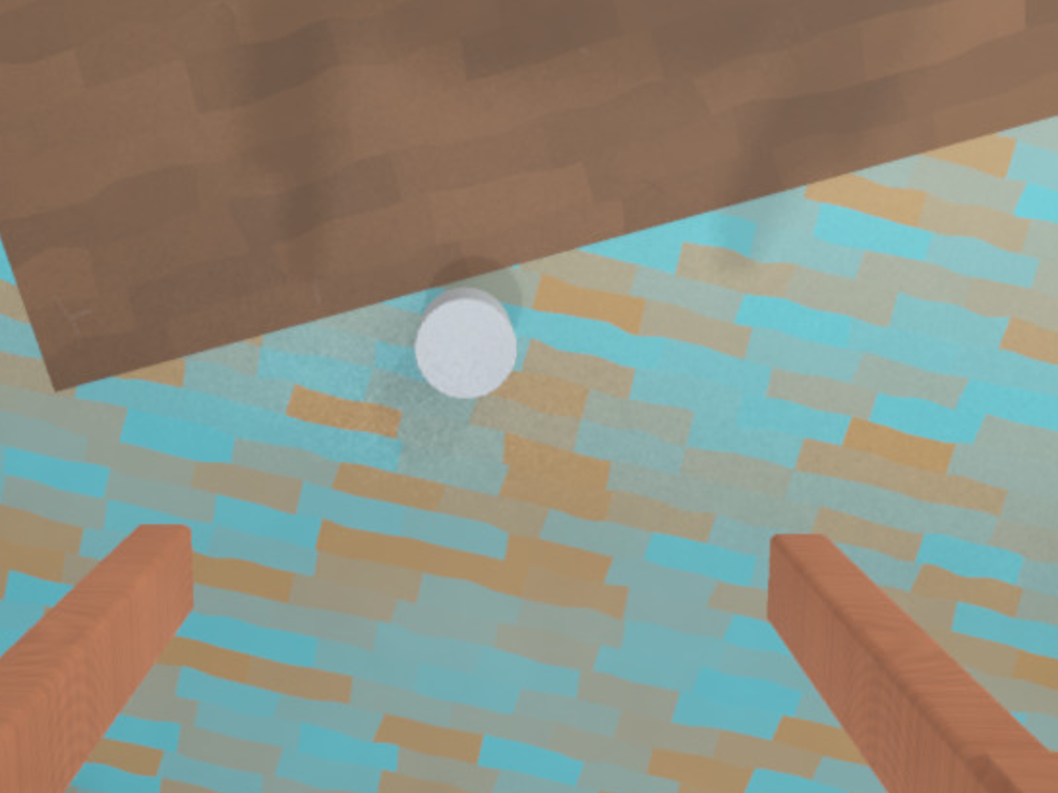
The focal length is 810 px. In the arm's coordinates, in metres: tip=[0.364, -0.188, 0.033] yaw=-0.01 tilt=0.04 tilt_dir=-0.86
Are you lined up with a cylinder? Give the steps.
Cylinder: pixel (465, 343)
Spot straight below the gripper: (468, 399)
Error right in the picture ≈ -0.002 m
Error up in the picture ≈ 0.024 m
Picture right, in the arm's axes = (cos(yaw), sin(yaw)) = (cos(-0.01), sin(-0.01)) = (1.000, -0.010)
Picture up, in the arm's axes = (-sin(yaw), cos(yaw)) = (0.010, 1.000)
Move = error right × picture right + error up × picture up = -0.002 × (1.000, -0.010) + 0.024 × (0.010, 1.000) = (-0.002, 0.024) m
New position = tip + move = (0.364, -0.188) + (-0.002, 0.024) = (0.362, -0.164) m
Length of the move = √((-0.002)² + 0.024²) = 0.024 m
Lined up (within 0.02 m)? 0.024 ≥ 0.02, so no
